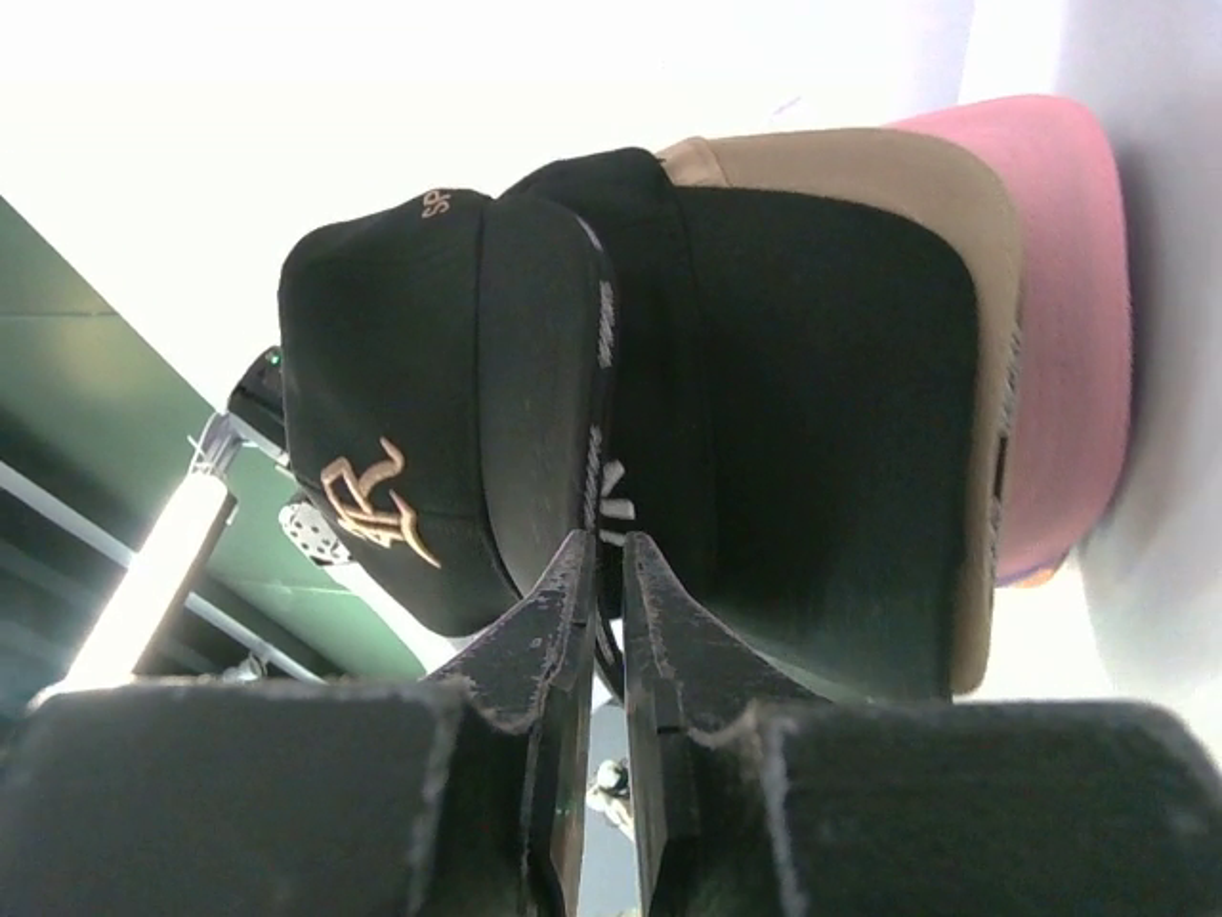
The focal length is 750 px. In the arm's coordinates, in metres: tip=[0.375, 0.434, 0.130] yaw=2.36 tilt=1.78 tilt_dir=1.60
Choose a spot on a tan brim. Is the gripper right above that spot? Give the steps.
Tan brim: at (927, 180)
Going straight down, the gripper lands: right of the picture
Error right in the picture ≈ 0.075 m (as if seen from straight overhead; perspective puts the point's pixel left of the landing spot)
Error up in the picture ≈ -0.082 m
Picture right, in the arm's axes = (cos(yaw), sin(yaw)) = (cos(2.36), sin(2.36)) = (-0.710, 0.704)
Picture up, in the arm's axes = (-sin(yaw), cos(yaw)) = (-0.704, -0.710)
Move = error right × picture right + error up × picture up = 0.075 × (-0.710, 0.704) + (-0.082) × (-0.704, -0.710) = (0.004, 0.111) m
Goal = tip + move = (0.375, 0.434) + (0.004, 0.111) = (0.379, 0.545) m
Distance to move = √(0.004² + 0.111²) = 0.111 m
Lined up (within 0.02 m)? 0.111 ≥ 0.02, so no
